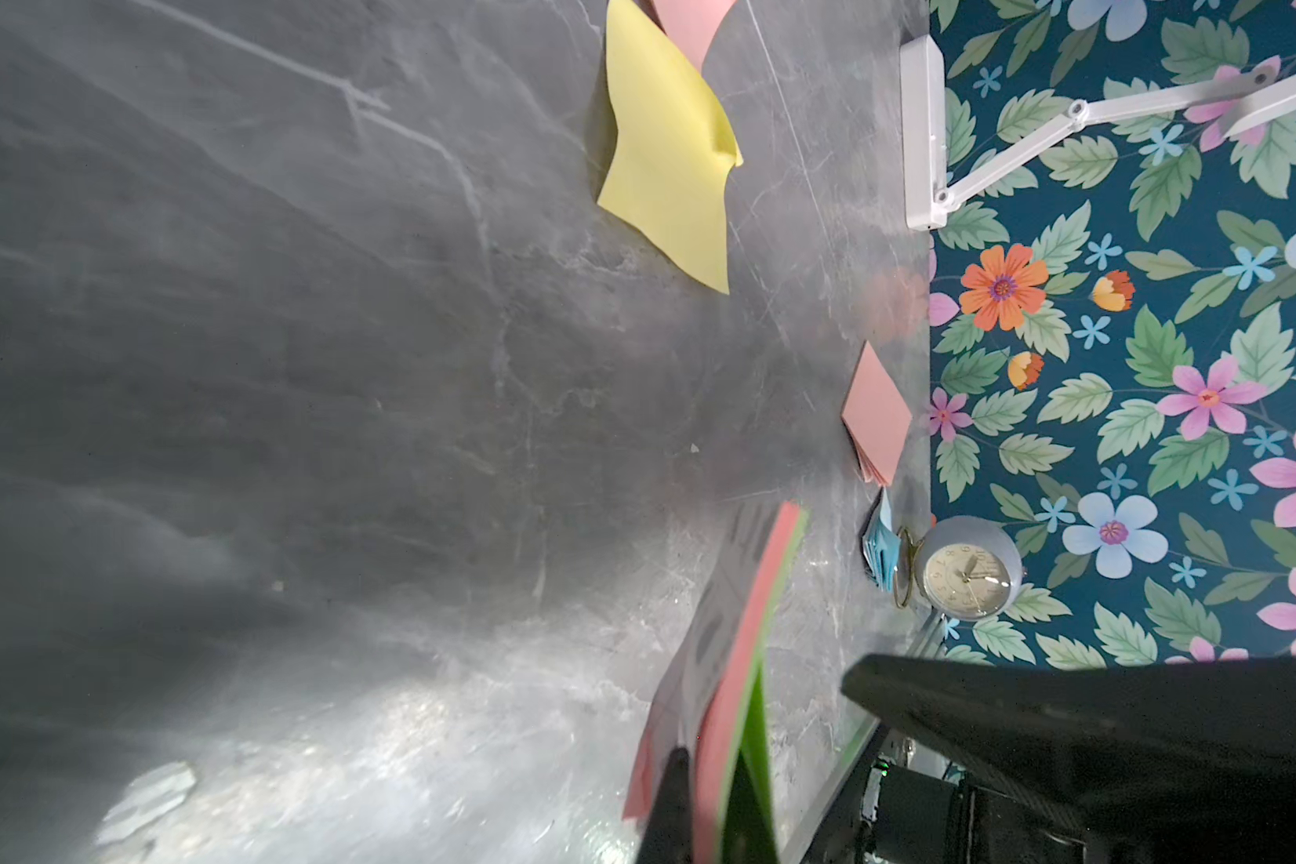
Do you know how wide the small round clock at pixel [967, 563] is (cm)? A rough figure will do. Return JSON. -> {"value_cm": 9}
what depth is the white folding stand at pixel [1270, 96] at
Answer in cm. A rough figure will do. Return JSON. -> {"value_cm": 35}
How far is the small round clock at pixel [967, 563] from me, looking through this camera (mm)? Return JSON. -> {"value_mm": 466}
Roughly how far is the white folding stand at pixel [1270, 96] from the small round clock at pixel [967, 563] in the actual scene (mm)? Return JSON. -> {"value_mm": 364}
